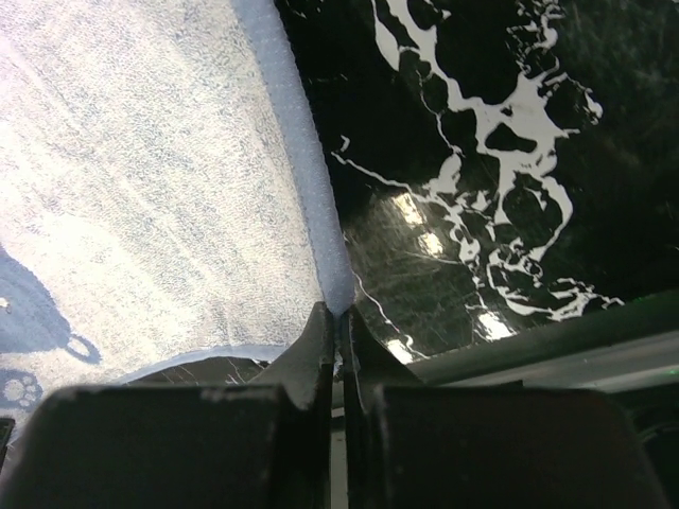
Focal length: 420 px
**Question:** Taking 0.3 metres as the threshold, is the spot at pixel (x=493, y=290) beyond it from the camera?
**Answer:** nope

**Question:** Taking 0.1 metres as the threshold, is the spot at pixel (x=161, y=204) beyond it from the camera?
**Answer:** yep

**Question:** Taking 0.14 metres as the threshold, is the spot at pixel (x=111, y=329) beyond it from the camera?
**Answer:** yep

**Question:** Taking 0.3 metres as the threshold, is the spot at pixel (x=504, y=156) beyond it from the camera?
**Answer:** nope

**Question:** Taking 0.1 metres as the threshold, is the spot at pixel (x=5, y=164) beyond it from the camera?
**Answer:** yep

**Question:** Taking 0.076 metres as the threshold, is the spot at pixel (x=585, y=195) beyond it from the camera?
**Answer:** yep

